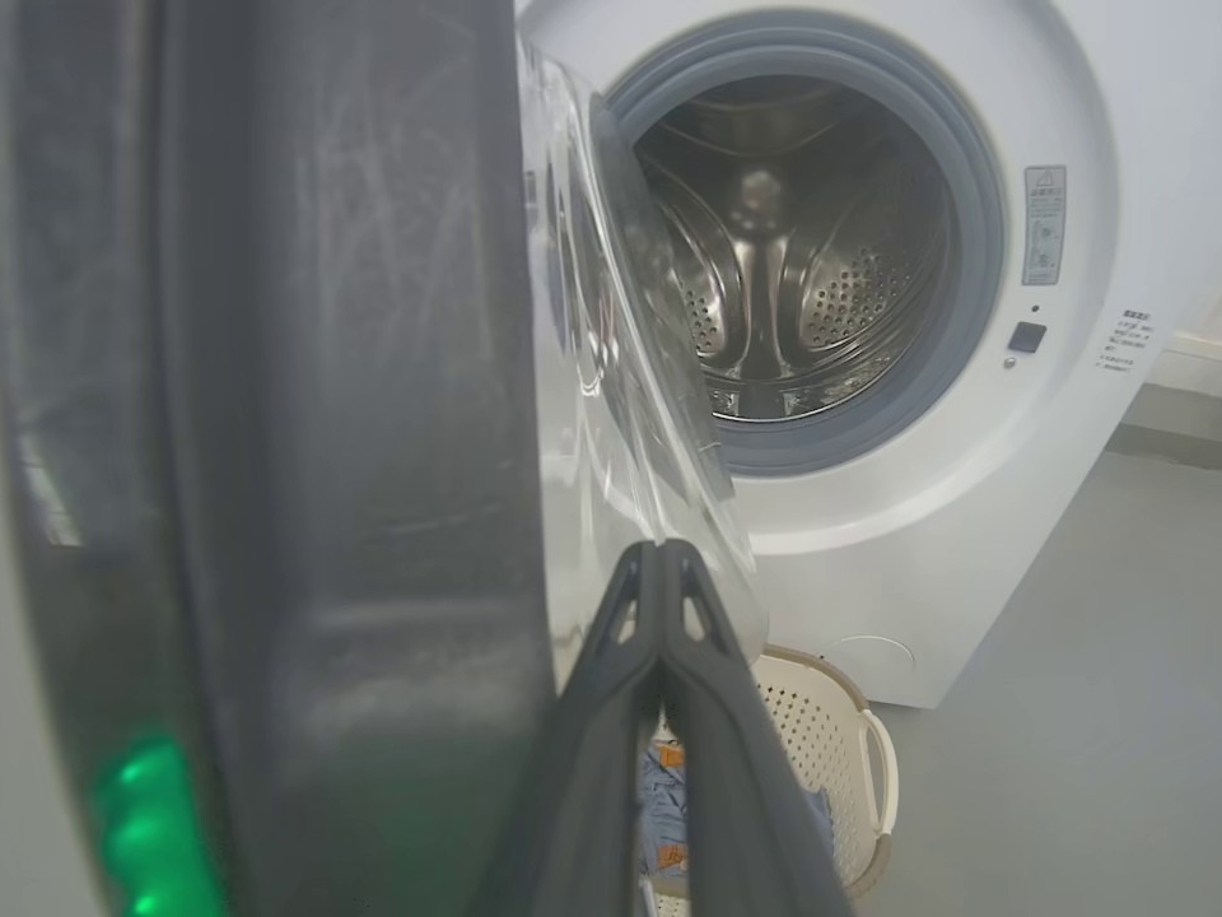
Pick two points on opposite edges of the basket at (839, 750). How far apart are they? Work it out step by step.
True span ≈ 17.8 cm
Endpoints: (798, 653), (887, 859)
Span in the image = √((887 - 798)² + (859 - 653)²) = 224 px
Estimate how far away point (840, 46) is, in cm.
36.4
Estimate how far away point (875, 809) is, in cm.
49.1
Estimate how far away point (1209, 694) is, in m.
0.758
